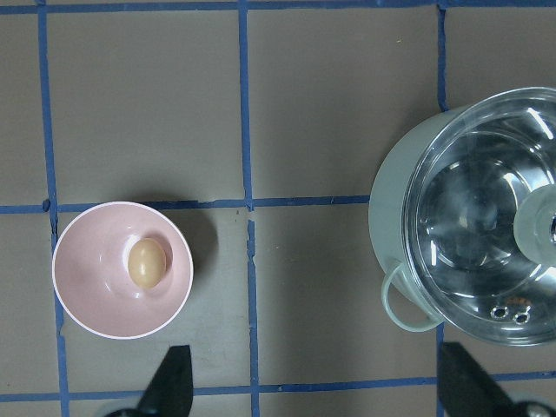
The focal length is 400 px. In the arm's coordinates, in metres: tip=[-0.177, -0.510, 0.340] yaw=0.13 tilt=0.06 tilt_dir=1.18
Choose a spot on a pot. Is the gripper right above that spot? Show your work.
Pot: pixel (462, 206)
Where the gripper would land: (282, 241)
Error right in the image ≈ 0.209 m
Error up in the image ≈ 0.044 m
Image right, in the arm's axes = (cos(yaw), sin(yaw)) = (cos(0.13), sin(0.13)) = (0.992, 0.130)
Image up, in the arm's axes = (-sin(yaw), cos(yaw)) = (-0.130, 0.992)
Move = error right * image right + error up * image up = 0.209 * (0.992, 0.130) + 0.044 * (-0.130, 0.992) = (0.202, 0.071) m
Goal = tip + move = (-0.177, -0.510) + (0.202, 0.071) = (0.025, -0.439) m
Distance to move = sqrt(0.202^2 + 0.071^2) = 0.214 m
Lined up (within 0.02 m)? 0.214 >= 0.02, so no
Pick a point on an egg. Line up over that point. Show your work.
Egg: pixel (148, 256)
Where the gripper would land: (282, 241)
Error right in the image ≈ -0.156 m
Error up in the image ≈ -0.012 m
Image right, in the arm's axes = (cos(yaw), sin(yaw)) = (cos(0.13), sin(0.13)) = (0.992, 0.130)
Image up, in the arm's axes = (-sin(yaw), cos(yaw)) = (-0.130, 0.992)
Move = error right * image right + error up * image up = -0.156 * (0.992, 0.130) + (-0.012) * (-0.130, 0.992) = (-0.153, -0.032) m
Goal = tip + move = (-0.177, -0.510) + (-0.153, -0.032) = (-0.330, -0.542) m
Distance to move = sqrt((-0.153)^2 + (-0.032)^2) = 0.156 m
Lined up before the move (within 0.02 m)? 0.156 >= 0.02, so no
